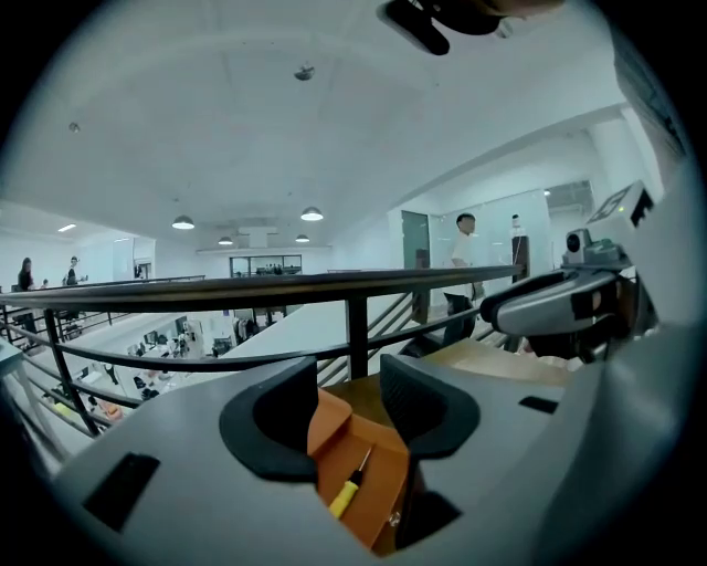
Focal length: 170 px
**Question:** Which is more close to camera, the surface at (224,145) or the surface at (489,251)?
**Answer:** the surface at (224,145)

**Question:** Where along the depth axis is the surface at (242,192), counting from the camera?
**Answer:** about 362 centimetres

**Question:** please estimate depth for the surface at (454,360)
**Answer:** about 44 centimetres

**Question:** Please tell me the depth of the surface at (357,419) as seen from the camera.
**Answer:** about 22 centimetres

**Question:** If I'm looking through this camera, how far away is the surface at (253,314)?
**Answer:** about 691 centimetres

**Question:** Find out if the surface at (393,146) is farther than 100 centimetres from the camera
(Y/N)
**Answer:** Y

